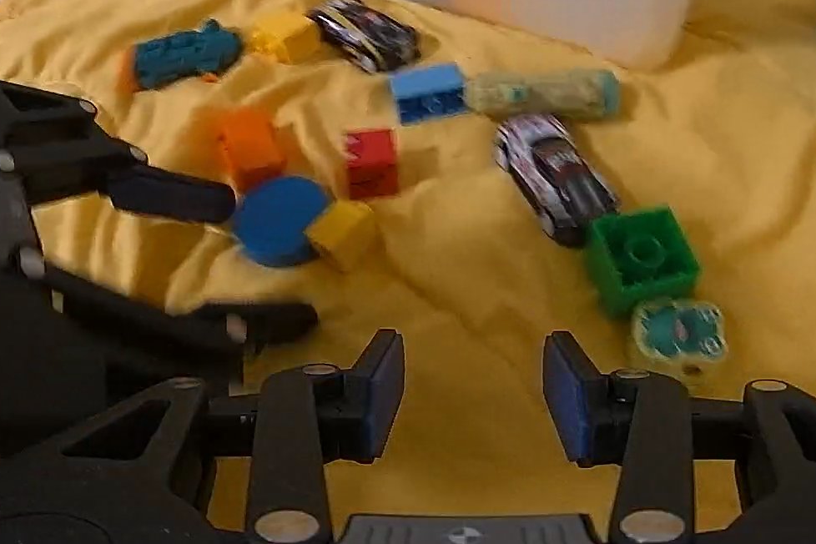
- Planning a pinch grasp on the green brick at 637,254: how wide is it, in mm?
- 37 mm
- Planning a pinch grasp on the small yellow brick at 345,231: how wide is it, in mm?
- 24 mm
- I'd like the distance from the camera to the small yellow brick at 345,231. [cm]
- 21.4 cm
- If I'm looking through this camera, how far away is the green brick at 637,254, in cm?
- 21.3 cm
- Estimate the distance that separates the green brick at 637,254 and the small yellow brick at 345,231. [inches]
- 4.0 in
